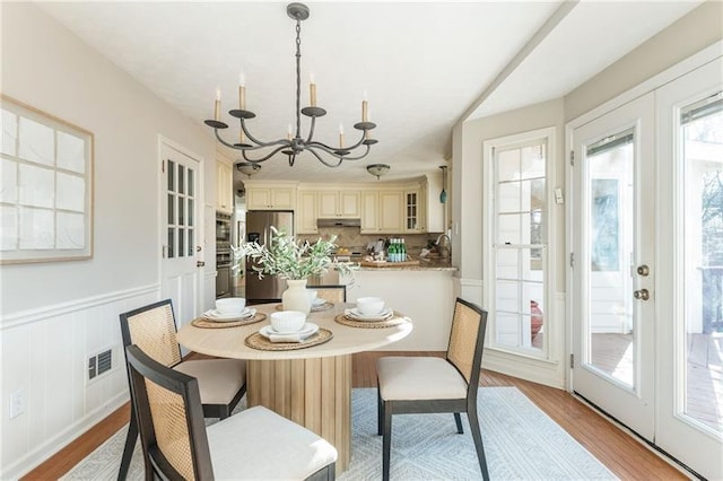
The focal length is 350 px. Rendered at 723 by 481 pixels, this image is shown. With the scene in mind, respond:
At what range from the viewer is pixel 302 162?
494 centimetres

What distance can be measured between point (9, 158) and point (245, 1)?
1326 millimetres

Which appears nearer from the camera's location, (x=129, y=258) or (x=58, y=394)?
(x=58, y=394)

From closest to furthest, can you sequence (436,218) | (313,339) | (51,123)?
1. (313,339)
2. (51,123)
3. (436,218)

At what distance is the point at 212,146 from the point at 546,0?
3438mm

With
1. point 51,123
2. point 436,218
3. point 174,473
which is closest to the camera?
point 174,473

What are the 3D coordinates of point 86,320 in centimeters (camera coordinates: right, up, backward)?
(-165, -48, -207)

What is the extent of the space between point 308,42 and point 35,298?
78.9 inches

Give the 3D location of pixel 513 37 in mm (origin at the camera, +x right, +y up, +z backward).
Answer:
(880, 1174, -2002)

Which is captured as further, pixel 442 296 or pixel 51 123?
pixel 442 296

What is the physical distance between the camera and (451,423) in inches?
84.1

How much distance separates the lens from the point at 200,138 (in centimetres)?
362

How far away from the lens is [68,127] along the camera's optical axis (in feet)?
6.31

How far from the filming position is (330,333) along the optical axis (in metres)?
1.53

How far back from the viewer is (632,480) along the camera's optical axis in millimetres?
1641

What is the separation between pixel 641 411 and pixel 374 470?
1.54 m

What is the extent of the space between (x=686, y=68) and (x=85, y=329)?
3.53m

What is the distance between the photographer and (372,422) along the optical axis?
2145mm

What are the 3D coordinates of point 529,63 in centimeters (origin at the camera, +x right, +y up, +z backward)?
(104, 110, -215)

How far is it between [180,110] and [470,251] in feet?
9.55

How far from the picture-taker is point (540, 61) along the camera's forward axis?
6.96 feet

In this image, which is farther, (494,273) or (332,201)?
(332,201)

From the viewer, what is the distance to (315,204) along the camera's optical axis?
6551 millimetres
